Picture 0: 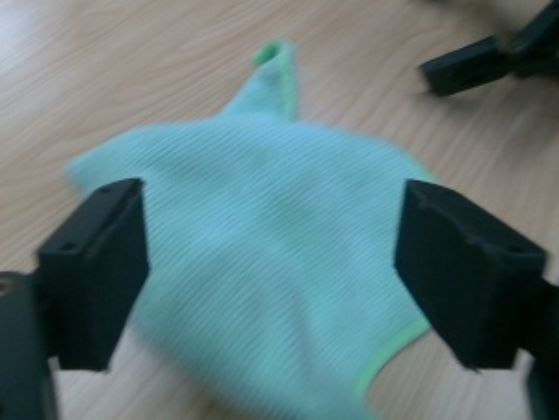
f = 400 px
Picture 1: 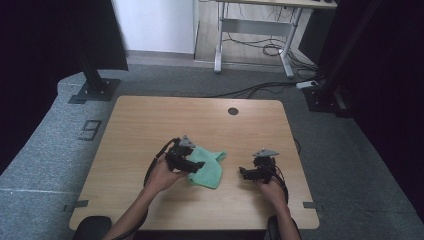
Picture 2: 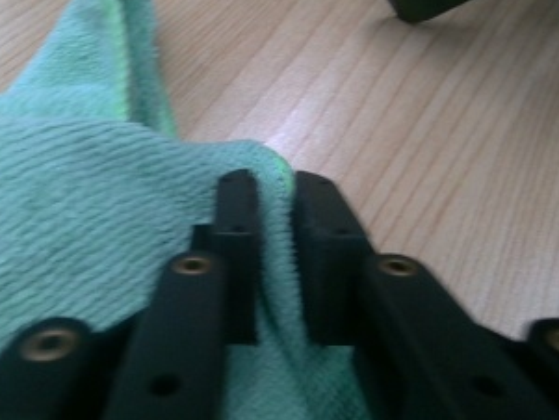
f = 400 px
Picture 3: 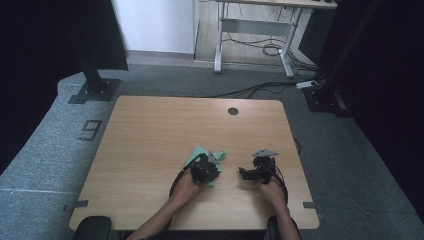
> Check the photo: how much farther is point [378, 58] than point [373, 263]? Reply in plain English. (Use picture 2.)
The difference in camera distance, point [378, 58] minus point [373, 263], is 63 mm.
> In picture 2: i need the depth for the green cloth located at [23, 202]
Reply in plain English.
The range from the camera to the green cloth located at [23, 202] is 92 mm.
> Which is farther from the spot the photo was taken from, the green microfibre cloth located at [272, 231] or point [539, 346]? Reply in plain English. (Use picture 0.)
Of the green microfibre cloth located at [272, 231] and point [539, 346], the one with the larger depth is the green microfibre cloth located at [272, 231].
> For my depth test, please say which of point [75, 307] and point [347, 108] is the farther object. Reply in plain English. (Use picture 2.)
Depth comparison of point [75, 307] and point [347, 108]: the farther is point [347, 108].
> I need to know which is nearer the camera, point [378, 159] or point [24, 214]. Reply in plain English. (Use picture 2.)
Of point [378, 159] and point [24, 214], the one in front from the camera's view is point [24, 214].
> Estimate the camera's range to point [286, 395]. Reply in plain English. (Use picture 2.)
Relative to the camera, point [286, 395] sits at a depth of 87 mm.
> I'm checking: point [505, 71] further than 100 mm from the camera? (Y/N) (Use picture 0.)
Y
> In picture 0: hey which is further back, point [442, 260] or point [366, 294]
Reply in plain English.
In terms of distance to the camera, between point [442, 260] and point [366, 294] the larger belongs to point [366, 294].
